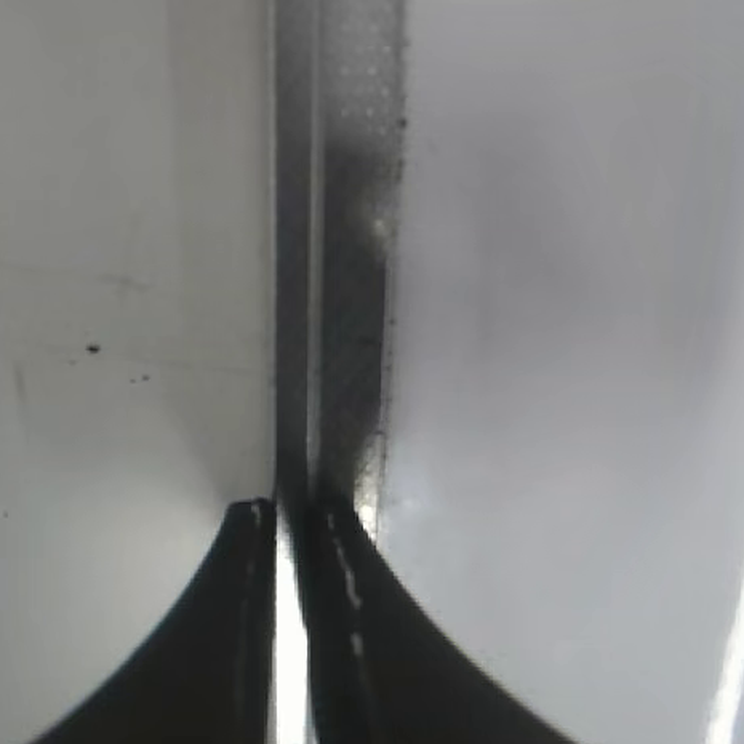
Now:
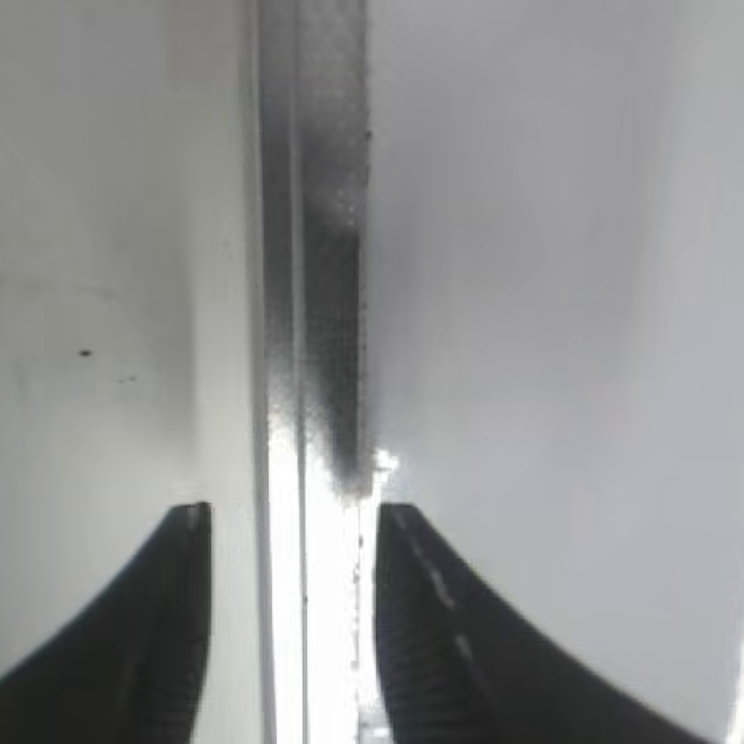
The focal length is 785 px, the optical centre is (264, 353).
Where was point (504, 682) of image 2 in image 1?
on the gripper
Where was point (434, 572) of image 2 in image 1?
on the gripper
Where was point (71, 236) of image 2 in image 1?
[56, 215]
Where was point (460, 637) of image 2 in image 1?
on the gripper
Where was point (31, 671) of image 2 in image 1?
on the gripper
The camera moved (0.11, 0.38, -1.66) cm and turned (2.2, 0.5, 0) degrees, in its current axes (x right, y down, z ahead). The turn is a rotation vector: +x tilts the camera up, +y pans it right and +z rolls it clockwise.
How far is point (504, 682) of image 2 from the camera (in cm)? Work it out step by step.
Same point in image 1: it moves with the camera, so can't triangulate
Depth ≈ 7.3 cm
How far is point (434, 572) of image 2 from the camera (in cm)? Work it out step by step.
Same point in image 1: it moves with the camera, so can't triangulate
Depth ≈ 9.4 cm
